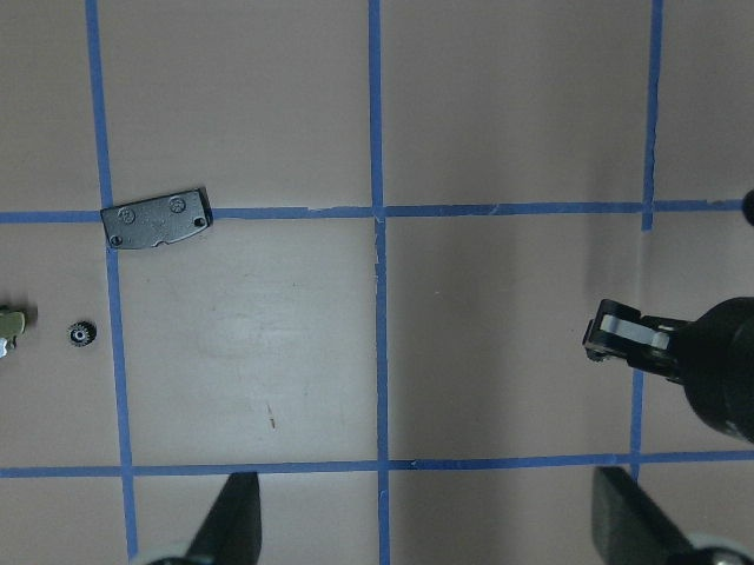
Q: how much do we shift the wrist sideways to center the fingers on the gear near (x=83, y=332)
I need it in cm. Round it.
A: left 28
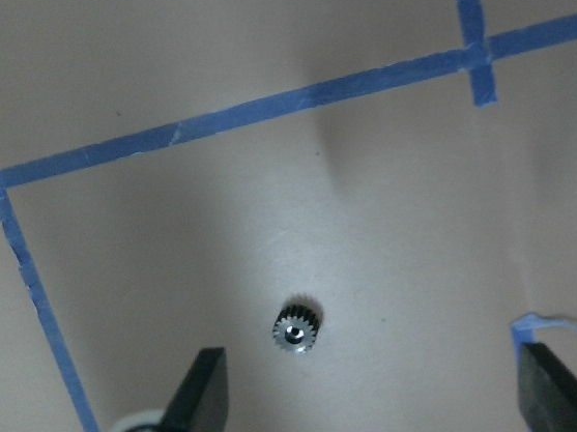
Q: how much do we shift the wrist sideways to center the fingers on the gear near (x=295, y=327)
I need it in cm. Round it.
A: left 3
